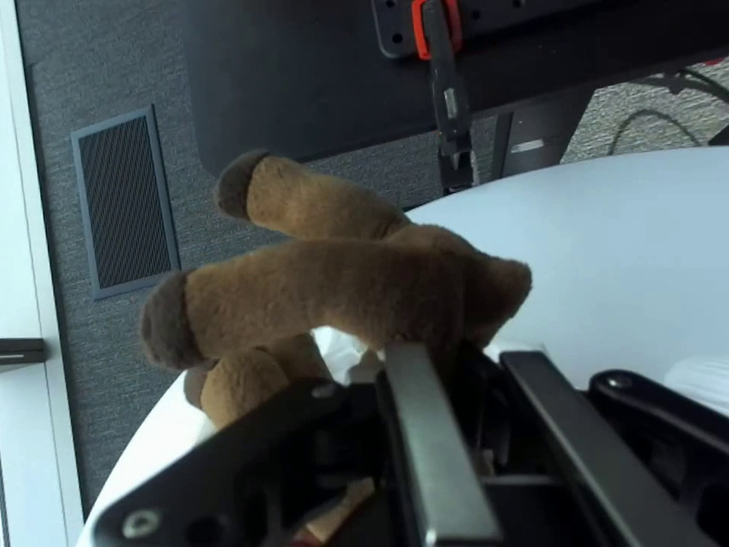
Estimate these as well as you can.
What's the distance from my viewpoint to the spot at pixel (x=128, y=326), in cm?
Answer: Roughly 138.2 cm from the viewpoint.
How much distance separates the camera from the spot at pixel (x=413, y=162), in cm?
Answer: Looks like 124.5 cm.
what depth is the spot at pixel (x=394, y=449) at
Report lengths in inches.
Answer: Depth: 3.9 in.
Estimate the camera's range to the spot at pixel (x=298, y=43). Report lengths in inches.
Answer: Maybe 16.0 in.
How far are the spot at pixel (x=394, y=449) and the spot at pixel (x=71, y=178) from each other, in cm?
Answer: Roughly 158.8 cm.
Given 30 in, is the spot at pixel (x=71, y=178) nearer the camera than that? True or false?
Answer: False
